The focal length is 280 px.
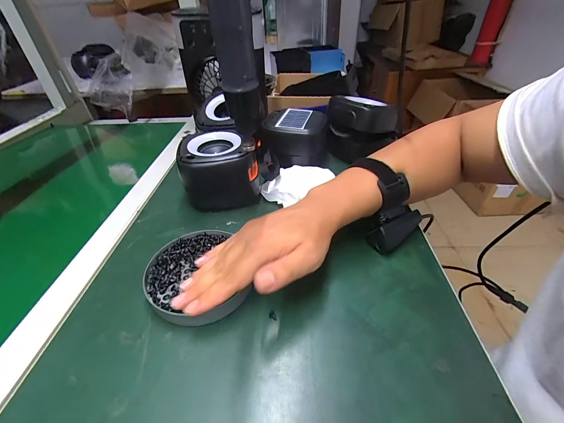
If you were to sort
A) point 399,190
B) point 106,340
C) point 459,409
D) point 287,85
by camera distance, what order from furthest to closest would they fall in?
point 287,85, point 399,190, point 106,340, point 459,409

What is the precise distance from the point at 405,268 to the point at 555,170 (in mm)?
162

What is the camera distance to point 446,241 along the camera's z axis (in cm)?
137.5

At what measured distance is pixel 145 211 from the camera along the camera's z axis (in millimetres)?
412

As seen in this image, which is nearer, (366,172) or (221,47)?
(221,47)

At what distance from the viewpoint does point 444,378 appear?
23.0 cm

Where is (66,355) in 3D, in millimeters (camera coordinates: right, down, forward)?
(-194, 129, 250)

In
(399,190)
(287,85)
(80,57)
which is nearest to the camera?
(399,190)

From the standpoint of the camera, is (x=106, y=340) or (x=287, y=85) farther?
(x=287, y=85)

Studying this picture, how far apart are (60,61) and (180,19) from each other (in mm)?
554

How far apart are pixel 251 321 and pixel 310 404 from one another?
0.088m

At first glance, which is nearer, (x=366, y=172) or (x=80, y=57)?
(x=366, y=172)

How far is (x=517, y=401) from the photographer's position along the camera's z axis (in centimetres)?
25.6

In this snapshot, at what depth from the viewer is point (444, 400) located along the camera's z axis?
0.218 metres

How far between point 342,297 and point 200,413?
0.163 m

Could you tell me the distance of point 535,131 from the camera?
0.239 meters

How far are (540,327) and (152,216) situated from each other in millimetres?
461

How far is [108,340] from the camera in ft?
0.852

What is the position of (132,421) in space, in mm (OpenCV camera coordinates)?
(-114, 159, 211)

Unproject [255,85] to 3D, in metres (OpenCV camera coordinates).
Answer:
(-0.023, -0.109, 0.240)

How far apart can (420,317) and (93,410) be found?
0.297 meters

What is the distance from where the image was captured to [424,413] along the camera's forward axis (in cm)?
21.1

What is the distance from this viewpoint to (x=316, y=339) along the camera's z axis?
25.7 centimetres
